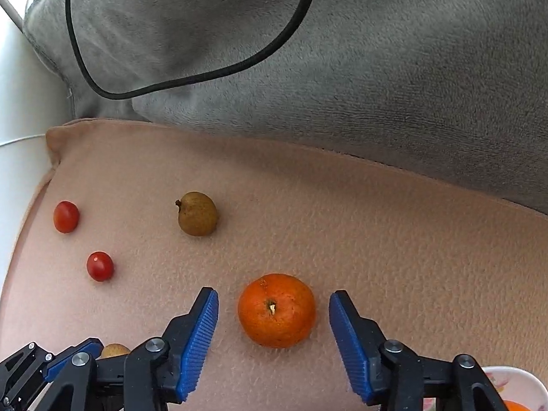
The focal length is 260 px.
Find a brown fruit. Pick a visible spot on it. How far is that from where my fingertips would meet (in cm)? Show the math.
Where the fingertips would meet: pixel (273, 301), depth ≈ 12.9 cm
Brown fruit: pixel (197, 218), depth ≈ 16.0 cm
Forward = object depth - fingertip depth = 16.0 - 12.9 = 3.1 cm
Right of the fingertips ≈ -4.7 cm
Down from the fingertips ≈ -4.3 cm
Straight-line distance = √(forward² + right² + down²) = √(3.1² + (-4.7)² + (-4.3)²) = 7.1 cm
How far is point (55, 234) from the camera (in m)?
0.222
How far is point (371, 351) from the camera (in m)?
0.069
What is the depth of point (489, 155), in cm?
8.7
